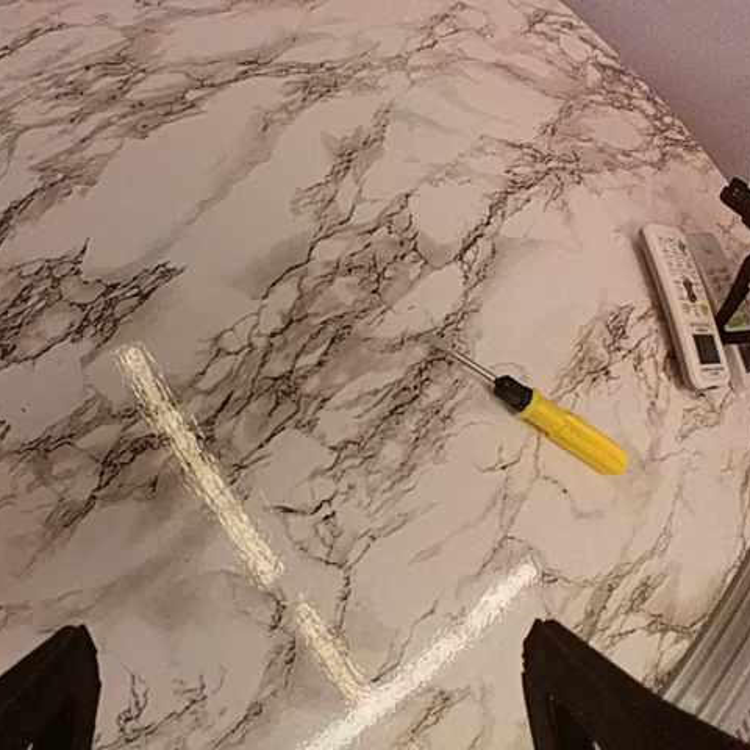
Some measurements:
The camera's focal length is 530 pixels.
To touch the remote control at <667, 257>, the robot must shift its gripper 10.5 in to the right, 1.7 in up and 10.7 in forward.
In camera coordinates, the screwdriver at <567, 430> has a depth of 10.7 in.
The lateral move that lines the hand up with the screwdriver at <567, 430> is 5.7 in to the right.
